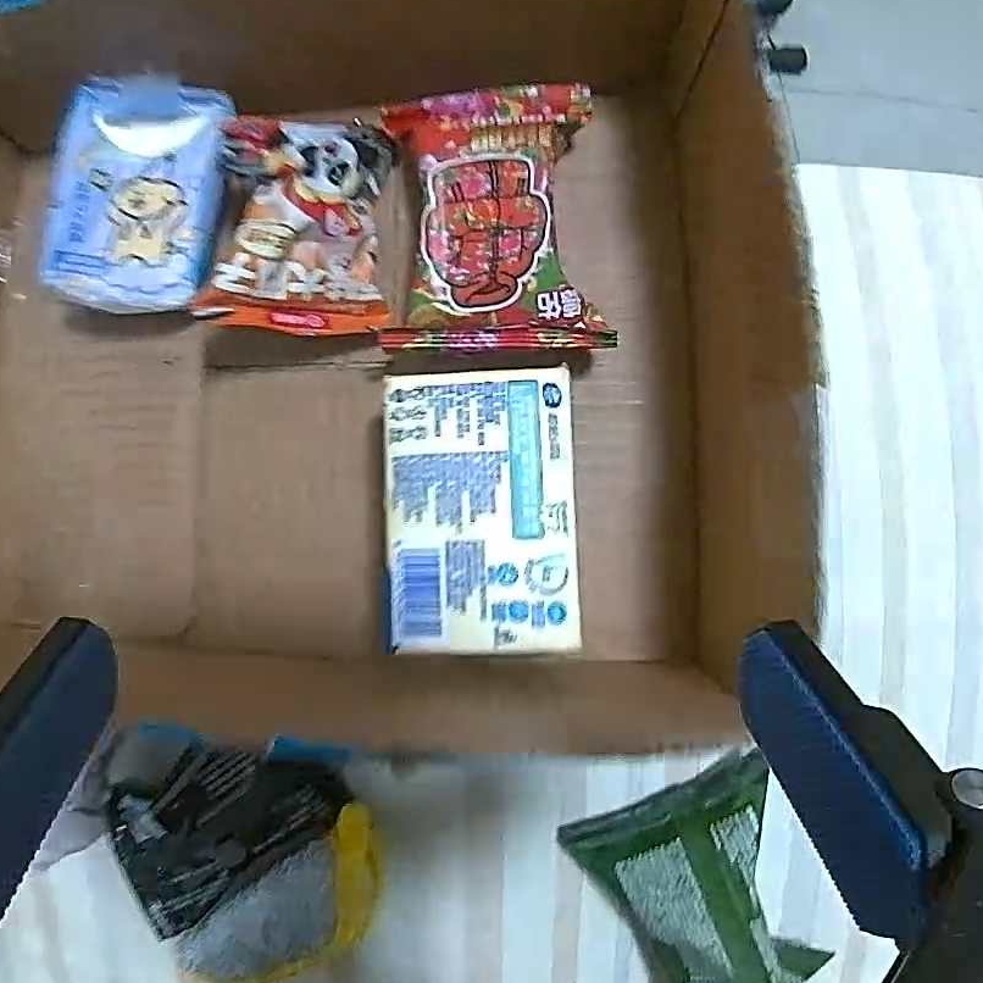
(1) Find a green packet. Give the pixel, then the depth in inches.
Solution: (x=694, y=888), 8.8 in
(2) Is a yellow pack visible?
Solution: Yes
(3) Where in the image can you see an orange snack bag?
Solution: (x=304, y=242)
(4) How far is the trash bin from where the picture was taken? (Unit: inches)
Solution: I can't see the trash bin here.
